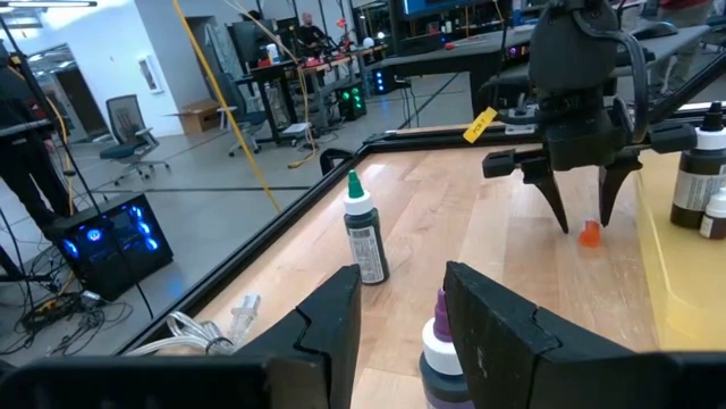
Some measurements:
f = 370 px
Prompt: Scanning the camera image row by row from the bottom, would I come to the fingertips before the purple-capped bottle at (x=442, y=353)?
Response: No.

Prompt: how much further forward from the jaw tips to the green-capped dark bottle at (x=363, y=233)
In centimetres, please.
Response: The green-capped dark bottle at (x=363, y=233): 23.3cm.

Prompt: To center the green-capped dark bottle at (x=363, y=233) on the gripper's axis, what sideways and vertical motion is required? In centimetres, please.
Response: You'd move 1.3cm to the left and 9.1cm down.

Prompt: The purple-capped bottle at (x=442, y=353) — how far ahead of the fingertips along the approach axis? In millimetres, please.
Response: 71mm or so.

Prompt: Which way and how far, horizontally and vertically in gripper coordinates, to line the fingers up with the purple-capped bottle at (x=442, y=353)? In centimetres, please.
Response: Go 3.3cm to the right and 9.3cm down.

